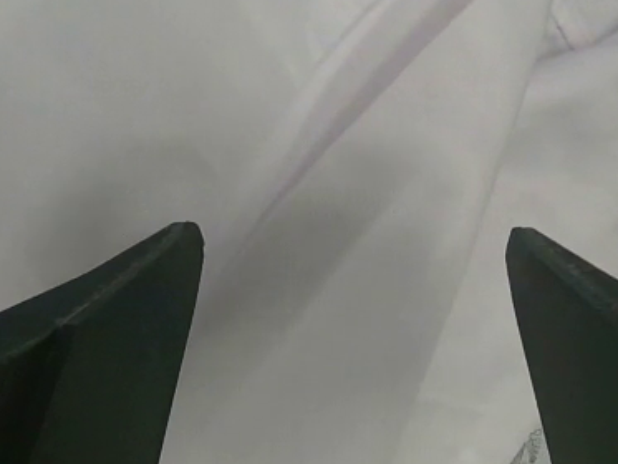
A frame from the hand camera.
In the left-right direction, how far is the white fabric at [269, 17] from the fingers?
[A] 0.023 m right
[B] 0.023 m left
[B]
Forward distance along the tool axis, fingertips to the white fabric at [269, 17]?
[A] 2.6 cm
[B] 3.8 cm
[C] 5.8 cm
[C]
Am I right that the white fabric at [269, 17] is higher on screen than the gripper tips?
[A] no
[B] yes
[B]
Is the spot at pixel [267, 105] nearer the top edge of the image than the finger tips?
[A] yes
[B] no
[A]
